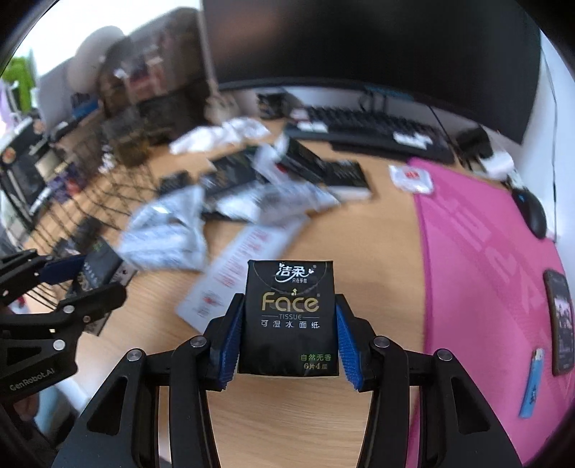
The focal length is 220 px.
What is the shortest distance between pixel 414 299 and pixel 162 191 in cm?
31.7

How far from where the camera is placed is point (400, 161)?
30.0 centimetres

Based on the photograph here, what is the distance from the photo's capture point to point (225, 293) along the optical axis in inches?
7.00

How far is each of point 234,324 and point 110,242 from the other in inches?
10.63

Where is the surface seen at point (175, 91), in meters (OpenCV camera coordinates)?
(-0.226, -0.304, 0.330)

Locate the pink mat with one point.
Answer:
(478,259)

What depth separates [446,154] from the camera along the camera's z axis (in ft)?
0.933

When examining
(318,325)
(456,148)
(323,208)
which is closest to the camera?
(318,325)

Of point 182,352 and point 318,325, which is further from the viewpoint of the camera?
point 318,325

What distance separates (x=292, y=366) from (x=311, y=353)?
11 millimetres

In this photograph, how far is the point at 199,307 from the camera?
0.562ft

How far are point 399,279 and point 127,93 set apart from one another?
23.68 inches

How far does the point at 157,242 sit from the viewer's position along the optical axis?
0.195m

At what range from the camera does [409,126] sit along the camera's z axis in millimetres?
325

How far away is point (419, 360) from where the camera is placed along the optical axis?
66 millimetres

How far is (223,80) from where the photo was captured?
0.928 feet

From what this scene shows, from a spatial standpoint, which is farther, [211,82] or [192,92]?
[211,82]

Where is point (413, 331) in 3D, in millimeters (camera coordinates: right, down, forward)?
(104, 73, 149)
